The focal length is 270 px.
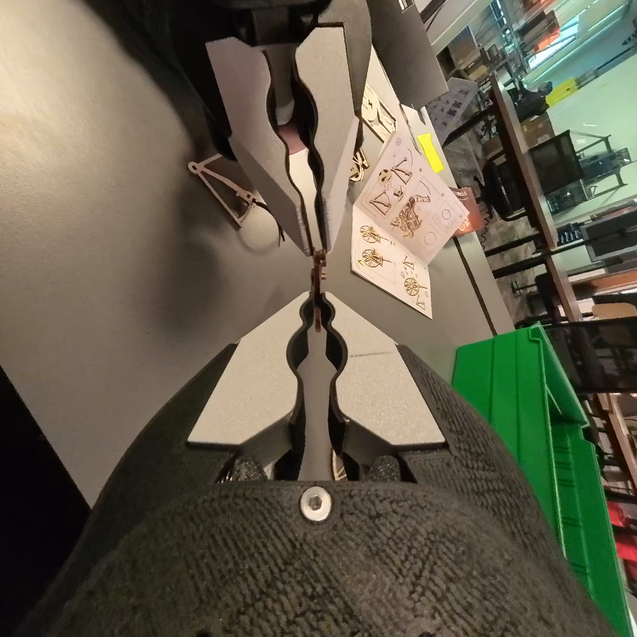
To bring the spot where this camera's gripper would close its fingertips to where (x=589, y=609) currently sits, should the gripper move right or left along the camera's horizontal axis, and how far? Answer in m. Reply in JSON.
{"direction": "right", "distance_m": 0.042}

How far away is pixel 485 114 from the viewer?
6.720 ft

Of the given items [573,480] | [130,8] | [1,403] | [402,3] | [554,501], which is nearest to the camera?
[1,403]

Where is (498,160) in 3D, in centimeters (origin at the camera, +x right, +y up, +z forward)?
(205.8, 181.1, 306.2)

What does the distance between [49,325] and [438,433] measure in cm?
15.8

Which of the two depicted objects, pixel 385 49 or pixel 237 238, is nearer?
pixel 237 238

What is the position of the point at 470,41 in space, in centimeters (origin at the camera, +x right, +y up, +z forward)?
(233.8, 426.5, 411.6)

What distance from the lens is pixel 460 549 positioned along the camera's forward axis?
0.044 metres

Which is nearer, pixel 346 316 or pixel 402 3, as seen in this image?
pixel 346 316

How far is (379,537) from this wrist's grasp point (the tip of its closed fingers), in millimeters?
119

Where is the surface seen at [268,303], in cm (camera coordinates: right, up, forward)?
(-3.7, 1.1, 19.5)

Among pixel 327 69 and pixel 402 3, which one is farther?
pixel 402 3

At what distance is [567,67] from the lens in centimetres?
451.3

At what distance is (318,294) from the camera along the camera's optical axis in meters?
0.138

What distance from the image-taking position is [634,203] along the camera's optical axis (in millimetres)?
4456

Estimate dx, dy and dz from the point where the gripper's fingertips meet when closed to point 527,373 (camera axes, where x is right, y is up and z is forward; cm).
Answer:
(22.9, -7.3, 13.9)

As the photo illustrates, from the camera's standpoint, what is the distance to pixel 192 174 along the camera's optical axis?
0.180 metres

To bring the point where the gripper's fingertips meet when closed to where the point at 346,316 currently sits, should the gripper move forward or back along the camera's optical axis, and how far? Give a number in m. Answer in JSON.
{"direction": "back", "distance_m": 0.042}

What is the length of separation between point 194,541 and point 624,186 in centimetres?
714.2

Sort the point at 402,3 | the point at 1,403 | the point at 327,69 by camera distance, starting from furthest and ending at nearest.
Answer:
the point at 402,3 > the point at 327,69 > the point at 1,403

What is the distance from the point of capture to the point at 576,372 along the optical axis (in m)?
1.685

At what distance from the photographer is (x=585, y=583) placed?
29.0 cm

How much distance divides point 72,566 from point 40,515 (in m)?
0.092

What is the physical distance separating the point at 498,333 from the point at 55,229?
66.0 cm

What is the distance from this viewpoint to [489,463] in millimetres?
60

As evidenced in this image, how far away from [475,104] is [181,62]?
22.235 feet

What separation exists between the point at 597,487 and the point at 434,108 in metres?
2.567
